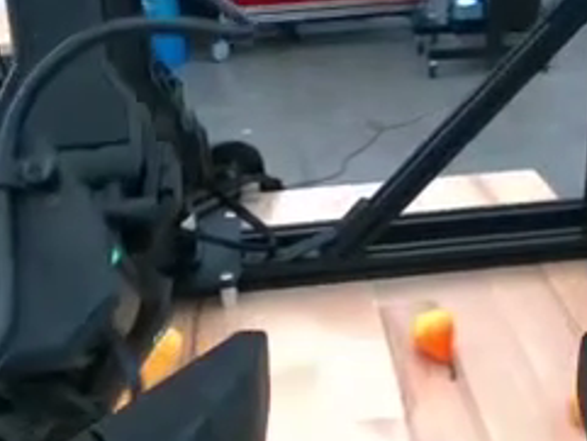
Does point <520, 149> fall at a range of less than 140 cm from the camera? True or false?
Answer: false
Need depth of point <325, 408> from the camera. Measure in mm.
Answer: 497 mm
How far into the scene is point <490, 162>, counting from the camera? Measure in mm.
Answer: 2816 mm
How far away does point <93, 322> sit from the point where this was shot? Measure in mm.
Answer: 255 mm
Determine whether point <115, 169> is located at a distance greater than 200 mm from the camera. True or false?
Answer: true
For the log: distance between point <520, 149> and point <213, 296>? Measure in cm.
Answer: 246.9 cm
